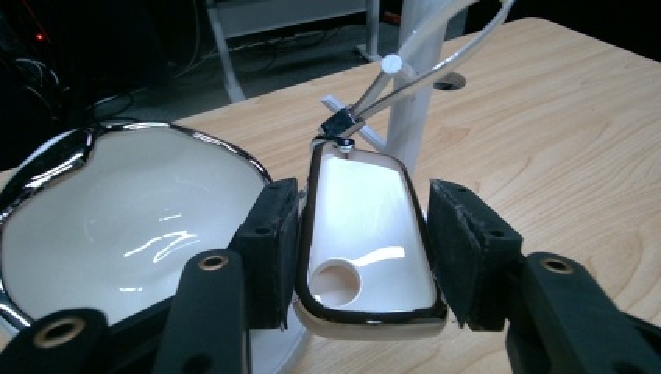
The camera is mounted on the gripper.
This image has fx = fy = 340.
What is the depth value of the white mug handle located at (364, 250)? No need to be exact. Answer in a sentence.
The range from the camera to the white mug handle located at (364, 250) is 0.09 metres.
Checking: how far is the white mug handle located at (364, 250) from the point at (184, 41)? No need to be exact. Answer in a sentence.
Going straight from the white mug handle located at (364, 250) to the point at (184, 41) covers 1.87 metres.
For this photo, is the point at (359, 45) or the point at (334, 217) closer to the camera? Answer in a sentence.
Depth-wise, of the point at (359, 45) and the point at (334, 217), the nearer is the point at (334, 217).
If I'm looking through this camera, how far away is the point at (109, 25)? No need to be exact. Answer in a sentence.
The z-distance from the camera to the point at (109, 25) is 1.29 metres.
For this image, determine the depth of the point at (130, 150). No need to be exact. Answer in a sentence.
The point at (130, 150) has a depth from the camera of 0.18 metres.
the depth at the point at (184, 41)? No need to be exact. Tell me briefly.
The point at (184, 41) is at a depth of 1.66 metres.
